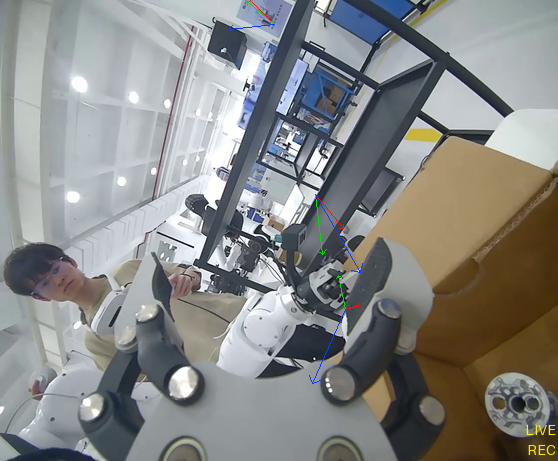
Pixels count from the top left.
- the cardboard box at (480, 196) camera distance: 182 millimeters.
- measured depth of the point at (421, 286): 77 millimeters.
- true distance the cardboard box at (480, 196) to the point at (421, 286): 180 millimeters.
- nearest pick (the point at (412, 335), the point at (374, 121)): The point at (412, 335).
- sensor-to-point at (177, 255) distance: 4884 millimeters.
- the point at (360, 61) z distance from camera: 2867 millimeters.
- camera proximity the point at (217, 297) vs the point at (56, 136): The point at (217, 297).
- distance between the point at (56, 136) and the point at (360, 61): 4655 millimeters.
